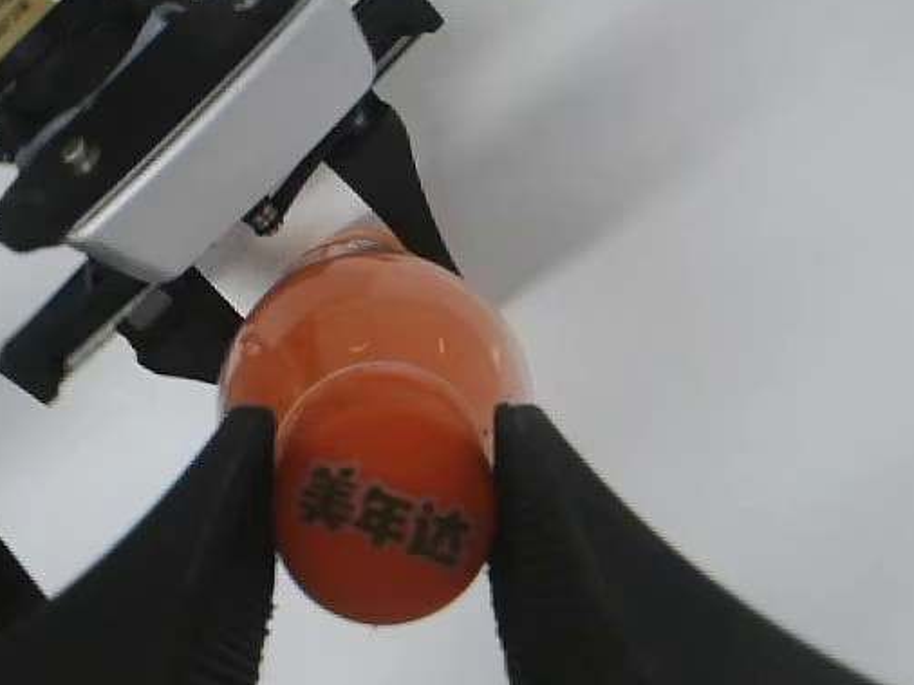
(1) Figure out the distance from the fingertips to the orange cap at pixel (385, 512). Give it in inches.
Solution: 0.4
